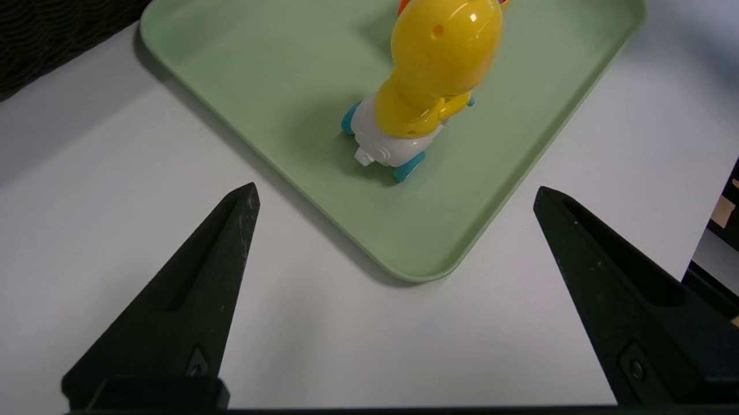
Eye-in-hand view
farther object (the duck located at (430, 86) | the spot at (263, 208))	spot at (263, 208)
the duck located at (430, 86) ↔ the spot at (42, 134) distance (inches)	9.1
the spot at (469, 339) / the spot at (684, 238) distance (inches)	8.0
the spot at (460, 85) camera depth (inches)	7.0
